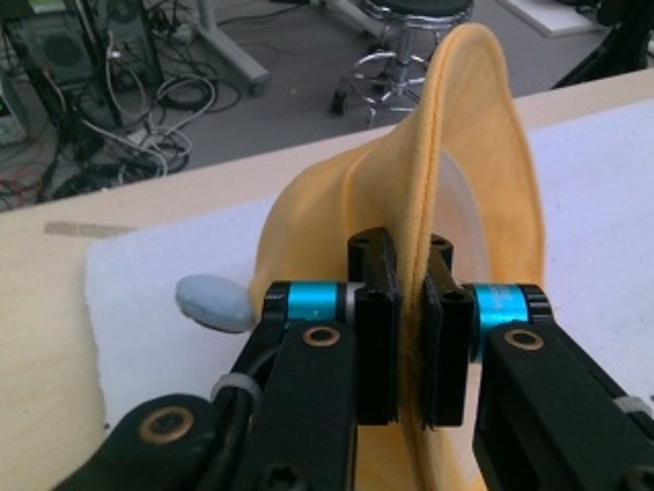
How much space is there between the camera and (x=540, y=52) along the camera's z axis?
1.839 meters

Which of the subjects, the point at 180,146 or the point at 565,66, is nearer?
the point at 180,146

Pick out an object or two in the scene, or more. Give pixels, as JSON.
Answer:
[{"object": "brim", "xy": [473, 154]}]

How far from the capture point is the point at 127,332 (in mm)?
276

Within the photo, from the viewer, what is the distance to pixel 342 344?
0.069 m

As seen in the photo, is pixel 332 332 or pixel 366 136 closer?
pixel 332 332

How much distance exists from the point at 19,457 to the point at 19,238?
16.3 cm

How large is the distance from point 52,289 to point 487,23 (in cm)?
216.2

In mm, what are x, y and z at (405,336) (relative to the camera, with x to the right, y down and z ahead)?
(16, 18, 89)

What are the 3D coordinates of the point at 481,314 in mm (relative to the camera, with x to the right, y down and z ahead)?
(29, 13, 81)

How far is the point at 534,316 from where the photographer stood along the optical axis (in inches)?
3.13

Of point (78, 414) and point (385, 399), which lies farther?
point (78, 414)

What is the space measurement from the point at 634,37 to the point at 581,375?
5.203ft

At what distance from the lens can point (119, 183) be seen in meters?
1.232

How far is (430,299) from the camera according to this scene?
3.27 inches

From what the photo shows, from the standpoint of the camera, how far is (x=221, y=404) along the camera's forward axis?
6.2 cm

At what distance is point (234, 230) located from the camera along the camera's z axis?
32.9cm

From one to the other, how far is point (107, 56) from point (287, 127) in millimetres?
531
